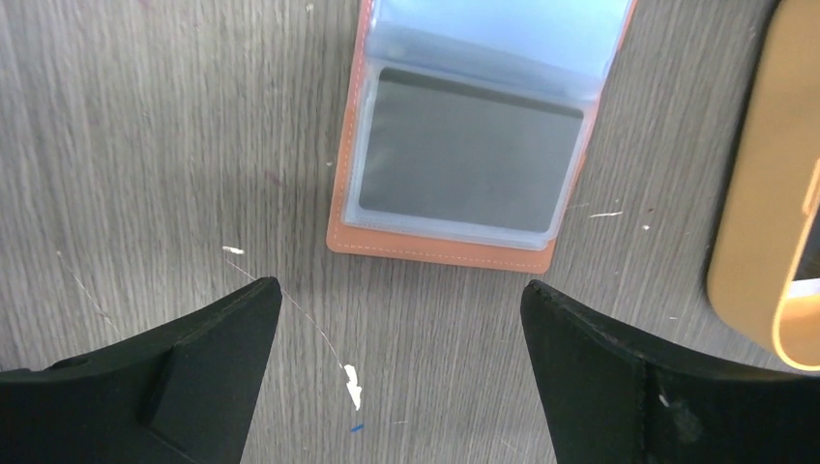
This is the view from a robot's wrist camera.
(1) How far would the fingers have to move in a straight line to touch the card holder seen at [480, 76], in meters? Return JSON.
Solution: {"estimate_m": 0.086}
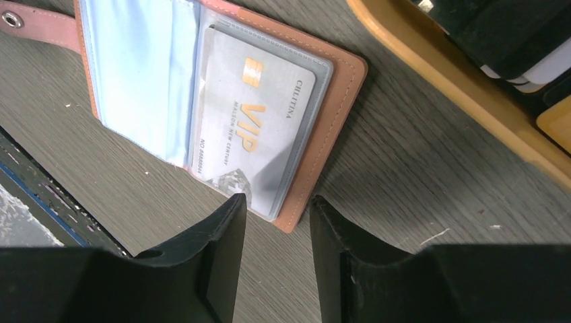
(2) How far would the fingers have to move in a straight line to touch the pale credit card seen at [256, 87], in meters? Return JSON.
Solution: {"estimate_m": 0.057}
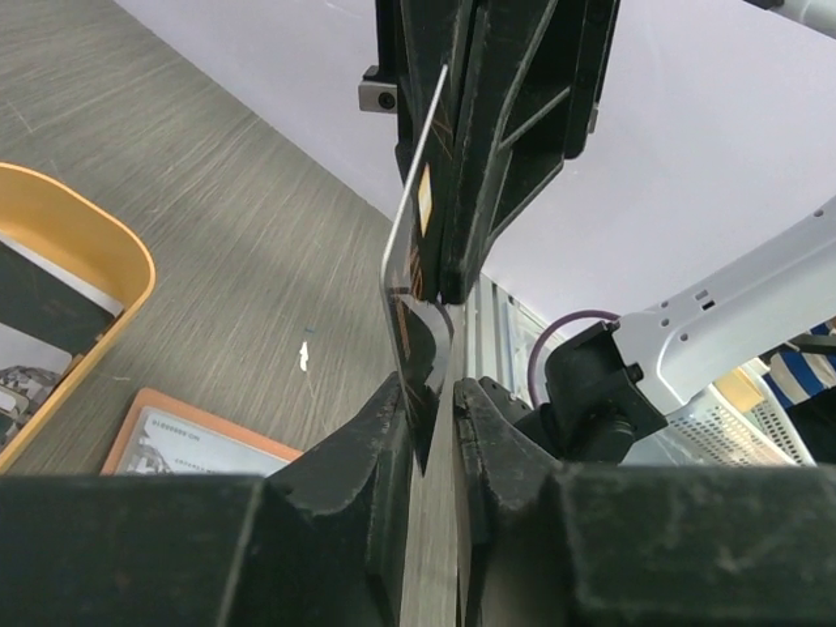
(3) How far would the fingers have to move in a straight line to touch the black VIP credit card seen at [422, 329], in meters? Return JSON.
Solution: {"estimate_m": 0.036}
